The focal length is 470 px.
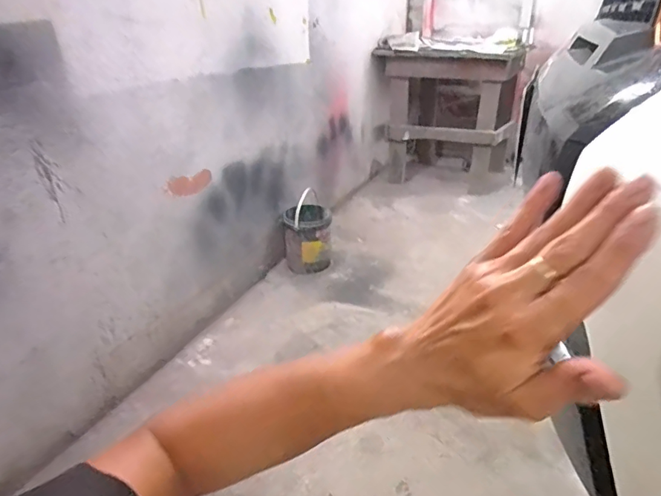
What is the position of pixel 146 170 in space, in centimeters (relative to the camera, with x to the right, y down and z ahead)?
(-47.1, -19.7, 119.3)

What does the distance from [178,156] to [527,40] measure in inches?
83.89

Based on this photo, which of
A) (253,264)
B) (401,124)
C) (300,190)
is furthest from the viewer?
(401,124)

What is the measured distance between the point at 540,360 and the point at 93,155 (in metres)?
1.077

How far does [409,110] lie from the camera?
2680 millimetres

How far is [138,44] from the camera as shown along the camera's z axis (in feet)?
3.515

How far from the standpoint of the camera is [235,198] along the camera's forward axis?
4.920ft

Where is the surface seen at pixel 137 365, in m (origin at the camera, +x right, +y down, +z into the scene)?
(-0.497, 0.301, 1.204)

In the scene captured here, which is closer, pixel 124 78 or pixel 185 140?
pixel 124 78

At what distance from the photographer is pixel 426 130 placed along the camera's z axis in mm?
2702

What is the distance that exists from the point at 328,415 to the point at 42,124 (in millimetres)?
938

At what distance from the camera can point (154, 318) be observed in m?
1.285

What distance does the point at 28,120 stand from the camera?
3.054 ft

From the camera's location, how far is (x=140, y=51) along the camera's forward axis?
3.541ft

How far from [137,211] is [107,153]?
0.156 metres

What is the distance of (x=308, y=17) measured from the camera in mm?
1717

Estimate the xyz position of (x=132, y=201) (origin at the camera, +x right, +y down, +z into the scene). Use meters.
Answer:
(-0.492, -0.115, 1.162)

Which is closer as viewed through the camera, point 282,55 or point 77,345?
point 77,345

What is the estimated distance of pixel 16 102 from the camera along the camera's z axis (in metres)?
0.905

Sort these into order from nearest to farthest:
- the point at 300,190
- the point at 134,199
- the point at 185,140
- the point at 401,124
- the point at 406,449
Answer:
the point at 406,449
the point at 134,199
the point at 185,140
the point at 300,190
the point at 401,124

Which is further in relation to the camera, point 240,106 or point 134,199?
point 240,106

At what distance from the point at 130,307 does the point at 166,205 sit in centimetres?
27.8

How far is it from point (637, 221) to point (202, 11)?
4.030 ft
